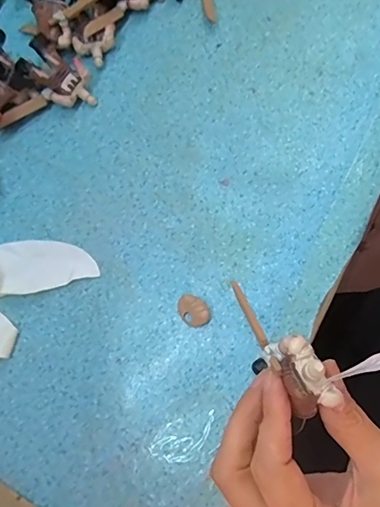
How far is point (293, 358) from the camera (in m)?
0.20
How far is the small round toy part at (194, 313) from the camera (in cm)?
32.3
